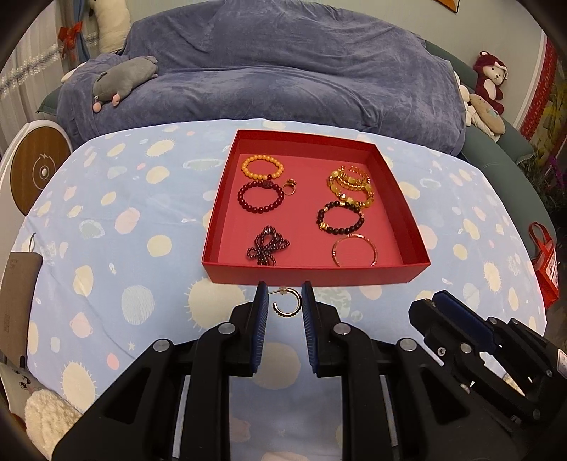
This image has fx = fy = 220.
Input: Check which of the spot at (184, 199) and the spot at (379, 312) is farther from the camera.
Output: the spot at (184, 199)
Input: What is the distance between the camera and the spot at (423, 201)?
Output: around 34.1 cm
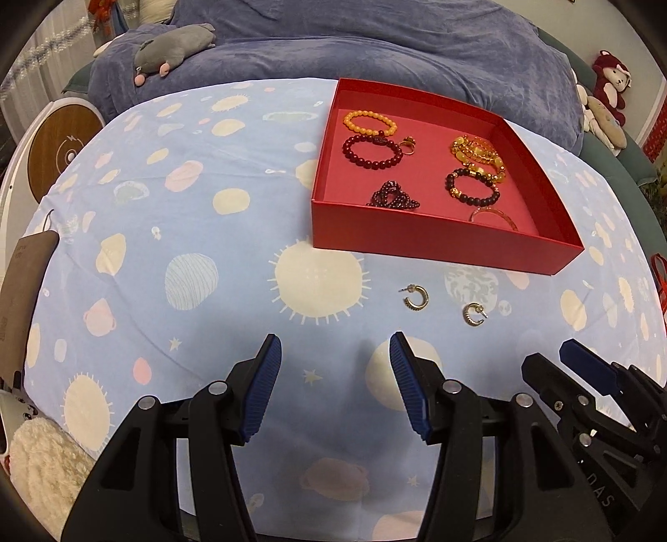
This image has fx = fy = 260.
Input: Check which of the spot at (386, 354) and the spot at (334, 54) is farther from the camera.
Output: the spot at (334, 54)
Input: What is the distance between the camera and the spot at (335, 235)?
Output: around 17.2 cm
